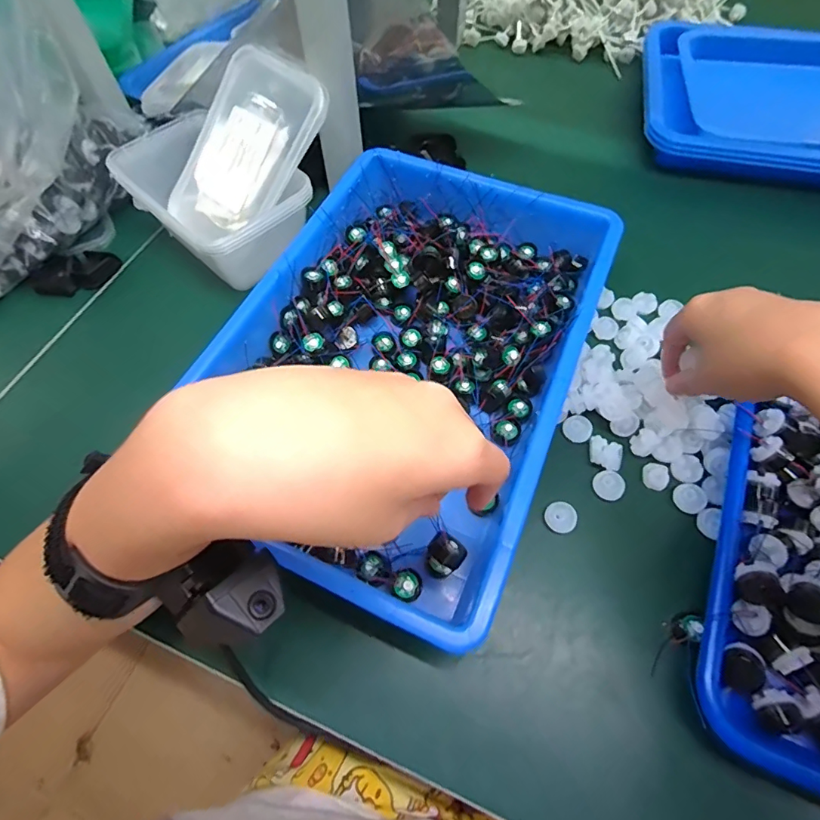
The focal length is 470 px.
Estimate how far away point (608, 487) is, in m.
0.34
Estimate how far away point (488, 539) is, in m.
0.33
